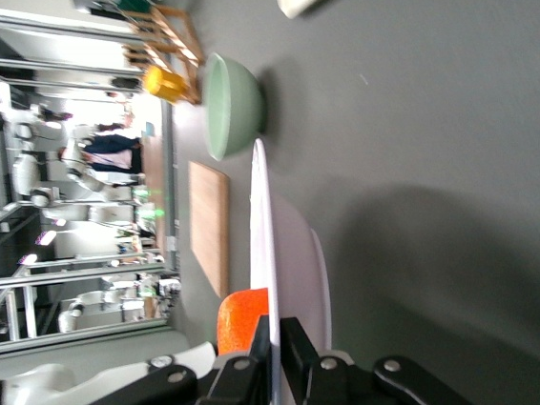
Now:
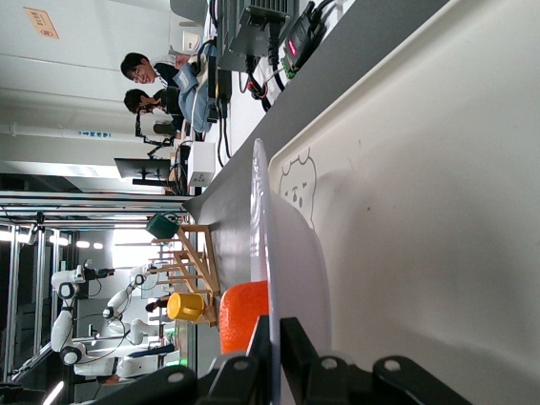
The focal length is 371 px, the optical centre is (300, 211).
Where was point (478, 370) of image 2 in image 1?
out of view
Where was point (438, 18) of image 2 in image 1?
out of view
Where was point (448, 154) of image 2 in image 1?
out of view
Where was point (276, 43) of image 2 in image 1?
out of view
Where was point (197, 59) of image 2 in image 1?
out of view
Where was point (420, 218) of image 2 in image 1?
out of view
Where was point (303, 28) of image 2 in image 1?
out of view
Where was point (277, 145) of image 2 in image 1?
out of view
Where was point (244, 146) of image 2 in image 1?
out of view
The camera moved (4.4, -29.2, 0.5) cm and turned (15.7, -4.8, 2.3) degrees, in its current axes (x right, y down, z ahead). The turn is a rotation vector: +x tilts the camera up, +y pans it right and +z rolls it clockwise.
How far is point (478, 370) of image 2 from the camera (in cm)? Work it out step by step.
In image 1: out of view, so can't triangulate
Depth ≈ 15.9 cm
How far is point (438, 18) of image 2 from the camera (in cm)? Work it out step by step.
In image 1: out of view, so can't triangulate
Depth ≈ 17.2 cm
